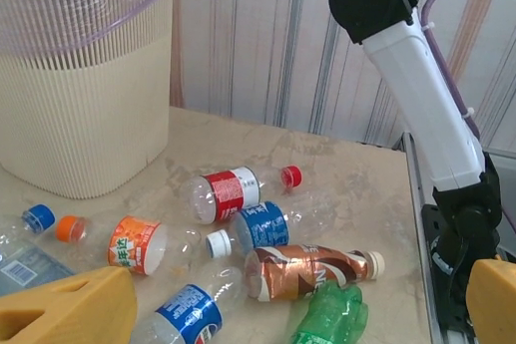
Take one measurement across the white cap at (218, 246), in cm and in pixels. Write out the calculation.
True span ≈ 2.8 cm
Endpoints: (215, 232), (221, 256)
Span in the image = sqrt((221 - 215)^2 + (256 - 232)^2) = 25 px
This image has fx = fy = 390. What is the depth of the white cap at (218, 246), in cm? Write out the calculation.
Depth = focal length * true span / span in the image = 390 * 2.8 / 25 = 43.7 cm
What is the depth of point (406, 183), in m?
0.65
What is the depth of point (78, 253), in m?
0.45
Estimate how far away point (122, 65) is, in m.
0.46
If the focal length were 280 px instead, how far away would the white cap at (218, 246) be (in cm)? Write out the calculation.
Depth = focal length * true span / span in the image = 280 * 2.8 / 25 = 31.4 cm
